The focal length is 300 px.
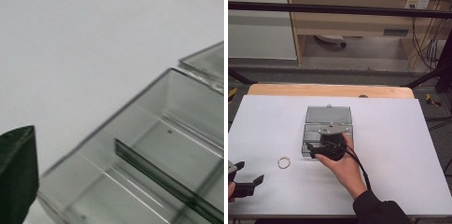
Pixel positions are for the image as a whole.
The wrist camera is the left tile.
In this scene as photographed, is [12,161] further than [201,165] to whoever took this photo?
No

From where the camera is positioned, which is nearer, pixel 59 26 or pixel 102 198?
pixel 102 198

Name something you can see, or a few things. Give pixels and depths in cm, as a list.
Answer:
- box [205,159]: 20.4 cm

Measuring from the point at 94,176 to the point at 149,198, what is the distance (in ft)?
0.12

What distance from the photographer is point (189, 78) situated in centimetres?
19.8

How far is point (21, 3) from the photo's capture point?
1.246 feet

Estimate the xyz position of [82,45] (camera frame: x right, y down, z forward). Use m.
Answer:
(-0.030, -0.068, 0.308)

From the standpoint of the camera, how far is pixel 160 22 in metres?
0.33

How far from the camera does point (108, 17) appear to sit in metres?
0.34

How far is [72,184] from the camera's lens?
0.584 ft

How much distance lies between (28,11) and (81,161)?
25.8cm

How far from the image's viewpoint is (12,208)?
0.251ft

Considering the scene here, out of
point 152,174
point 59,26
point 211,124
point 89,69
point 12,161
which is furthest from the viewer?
point 59,26

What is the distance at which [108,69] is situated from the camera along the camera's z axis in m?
0.28

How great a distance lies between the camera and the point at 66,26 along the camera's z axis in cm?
33.4

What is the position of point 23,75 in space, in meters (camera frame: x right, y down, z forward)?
(-0.083, -0.034, 0.281)

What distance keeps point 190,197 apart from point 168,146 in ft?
0.17

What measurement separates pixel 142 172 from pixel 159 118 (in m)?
0.05
